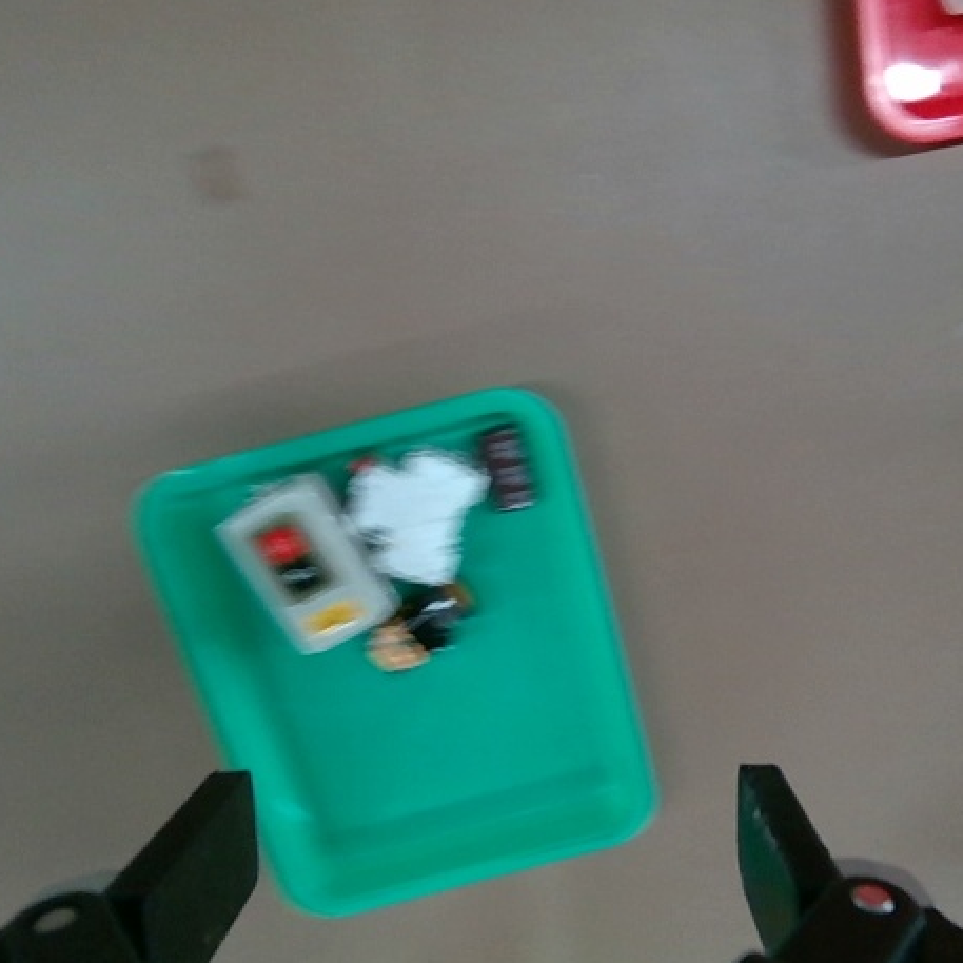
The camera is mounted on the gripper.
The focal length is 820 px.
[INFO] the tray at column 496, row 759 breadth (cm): 26.7
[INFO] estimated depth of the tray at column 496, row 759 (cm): 57.5
